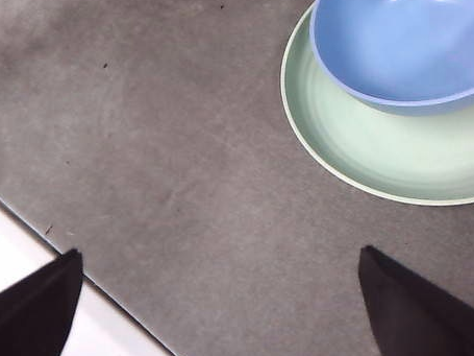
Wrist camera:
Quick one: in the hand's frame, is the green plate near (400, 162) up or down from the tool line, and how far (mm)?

down by 53 mm

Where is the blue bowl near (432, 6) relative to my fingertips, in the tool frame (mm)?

right by 151 mm, up by 45 mm, forward by 246 mm

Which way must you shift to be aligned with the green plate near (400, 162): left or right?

right

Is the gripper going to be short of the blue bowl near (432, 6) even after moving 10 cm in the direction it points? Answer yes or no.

yes

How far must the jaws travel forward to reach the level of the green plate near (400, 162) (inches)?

7.7 in

